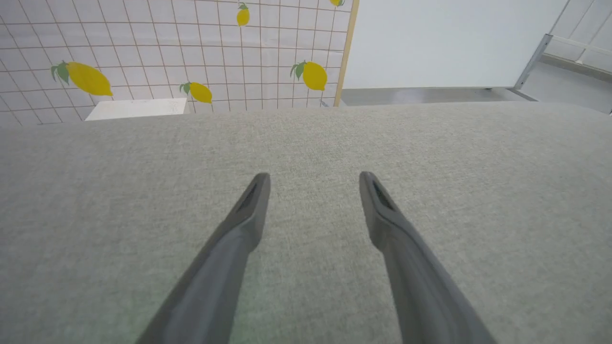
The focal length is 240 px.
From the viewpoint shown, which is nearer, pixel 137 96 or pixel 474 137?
pixel 474 137

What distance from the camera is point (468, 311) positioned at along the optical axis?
0.184 feet

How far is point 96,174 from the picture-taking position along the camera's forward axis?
0.136 meters

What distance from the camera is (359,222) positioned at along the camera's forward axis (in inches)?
4.87

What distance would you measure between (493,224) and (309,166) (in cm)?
11.4

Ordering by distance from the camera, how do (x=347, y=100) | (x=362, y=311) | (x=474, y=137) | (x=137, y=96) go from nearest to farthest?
(x=362, y=311)
(x=474, y=137)
(x=137, y=96)
(x=347, y=100)

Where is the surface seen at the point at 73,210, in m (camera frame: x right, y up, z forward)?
(-0.118, -0.024, 0.114)

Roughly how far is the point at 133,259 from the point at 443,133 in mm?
244

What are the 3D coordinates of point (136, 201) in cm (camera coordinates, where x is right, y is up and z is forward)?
(-9.0, -2.0, 12.2)

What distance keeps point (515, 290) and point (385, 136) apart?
0.428 ft

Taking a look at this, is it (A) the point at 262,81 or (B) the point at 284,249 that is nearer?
(B) the point at 284,249

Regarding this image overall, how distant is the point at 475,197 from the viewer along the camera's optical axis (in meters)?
0.147

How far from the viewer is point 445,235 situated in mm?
122

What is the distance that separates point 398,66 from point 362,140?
95.8 centimetres

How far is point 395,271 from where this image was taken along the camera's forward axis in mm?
76

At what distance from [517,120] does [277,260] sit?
323 millimetres

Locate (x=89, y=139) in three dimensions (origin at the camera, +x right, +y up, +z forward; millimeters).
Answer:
(-157, 18, 166)

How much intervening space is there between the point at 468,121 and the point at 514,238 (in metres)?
0.159

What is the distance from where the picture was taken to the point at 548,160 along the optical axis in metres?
0.195

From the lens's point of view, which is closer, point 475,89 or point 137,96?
point 137,96

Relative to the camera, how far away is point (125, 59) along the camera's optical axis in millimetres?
562

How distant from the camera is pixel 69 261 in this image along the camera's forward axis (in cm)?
9.4

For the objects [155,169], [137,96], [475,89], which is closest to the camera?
[155,169]
